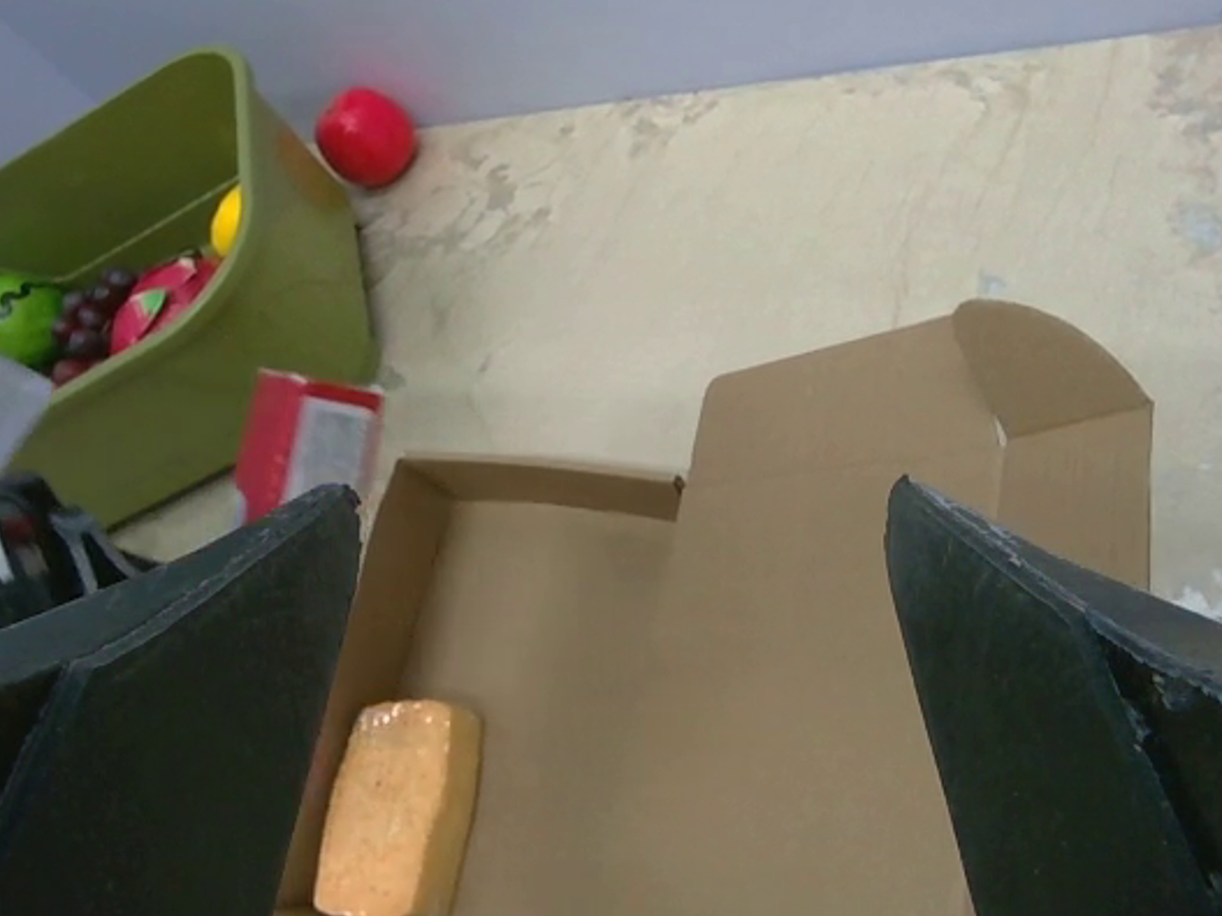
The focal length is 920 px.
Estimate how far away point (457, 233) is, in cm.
71.4
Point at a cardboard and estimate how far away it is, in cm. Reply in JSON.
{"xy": [678, 657], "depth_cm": 41.0}
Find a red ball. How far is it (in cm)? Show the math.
Pixel: (367, 135)
Edge pixels: (332, 104), (401, 173)
Size in the image = sqrt((401 - 332)**2 + (173 - 104)**2) = 98 px
True size ~ 7.5 cm
Distance = focal length * true size / size in the image = 920 * 7.5 / 98 = 70.4 cm
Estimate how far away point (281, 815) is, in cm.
11.6
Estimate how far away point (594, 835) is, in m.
0.47
